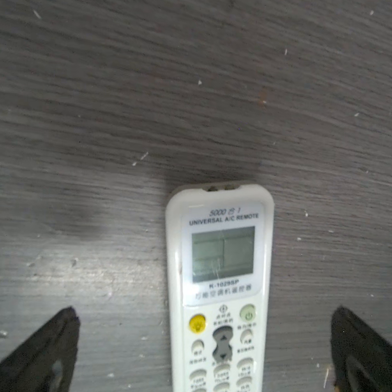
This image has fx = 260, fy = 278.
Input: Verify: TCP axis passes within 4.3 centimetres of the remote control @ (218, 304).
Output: yes
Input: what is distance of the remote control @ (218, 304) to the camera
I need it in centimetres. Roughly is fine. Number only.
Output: 13
